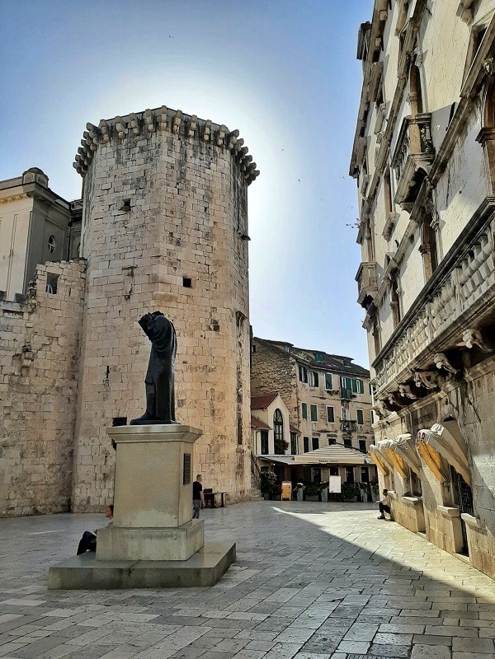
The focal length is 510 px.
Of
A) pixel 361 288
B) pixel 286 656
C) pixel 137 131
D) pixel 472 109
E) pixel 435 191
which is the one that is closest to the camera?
pixel 286 656

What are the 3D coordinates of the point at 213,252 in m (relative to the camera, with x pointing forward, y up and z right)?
(24.03, 3.60, -1.60)

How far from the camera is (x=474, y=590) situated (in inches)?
267

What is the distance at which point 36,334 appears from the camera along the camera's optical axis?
21688mm

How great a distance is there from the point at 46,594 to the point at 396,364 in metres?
8.79

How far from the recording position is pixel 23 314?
21.5 m

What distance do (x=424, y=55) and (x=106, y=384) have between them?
16.5m

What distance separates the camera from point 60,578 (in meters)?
7.07

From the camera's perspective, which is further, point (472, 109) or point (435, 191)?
point (435, 191)

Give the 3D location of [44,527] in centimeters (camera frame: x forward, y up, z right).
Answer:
(1584, -610, -623)

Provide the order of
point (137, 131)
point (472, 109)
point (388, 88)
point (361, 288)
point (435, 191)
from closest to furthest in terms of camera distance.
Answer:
point (472, 109) → point (435, 191) → point (388, 88) → point (361, 288) → point (137, 131)

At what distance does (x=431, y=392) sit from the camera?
425 inches

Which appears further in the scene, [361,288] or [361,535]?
[361,288]

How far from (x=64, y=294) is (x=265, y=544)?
51.5 ft

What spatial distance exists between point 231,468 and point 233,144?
15.8 m

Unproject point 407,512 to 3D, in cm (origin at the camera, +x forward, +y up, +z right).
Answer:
(1382, -493, 431)

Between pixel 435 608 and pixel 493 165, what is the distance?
5876 mm

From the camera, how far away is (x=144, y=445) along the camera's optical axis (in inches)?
311

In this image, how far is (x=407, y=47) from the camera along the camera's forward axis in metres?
12.5

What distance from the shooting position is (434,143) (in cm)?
1074

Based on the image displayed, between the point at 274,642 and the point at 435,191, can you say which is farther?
the point at 435,191

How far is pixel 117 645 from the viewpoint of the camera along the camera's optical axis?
15.5 ft

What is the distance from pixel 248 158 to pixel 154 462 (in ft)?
74.0
